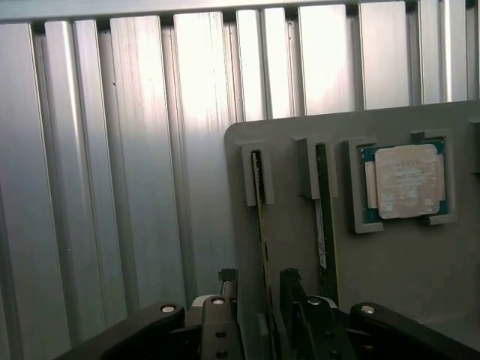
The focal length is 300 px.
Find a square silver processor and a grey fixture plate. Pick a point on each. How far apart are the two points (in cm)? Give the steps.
Square silver processor: at (409, 170), depth ≈ 17.6 cm
Grey fixture plate: at (414, 266), depth ≈ 19.3 cm
Gap in the image plane ≈ 6.4 cm
Depth gap = 19.3 - 17.6 = 1.7 cm
Straight-line distance = sqrt(gap in the image plane^2 + depth gap^2) = sqrt(6.4^2 + 1.7^2) = 6.6 cm
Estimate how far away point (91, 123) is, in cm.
18.8
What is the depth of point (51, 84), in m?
0.186
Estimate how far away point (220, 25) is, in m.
0.187
